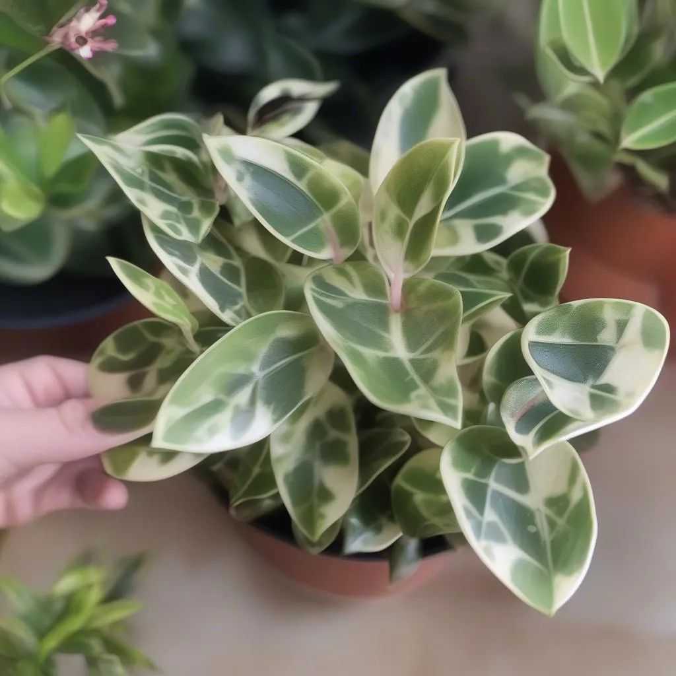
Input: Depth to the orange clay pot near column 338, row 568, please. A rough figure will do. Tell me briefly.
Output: Maybe 47 cm.
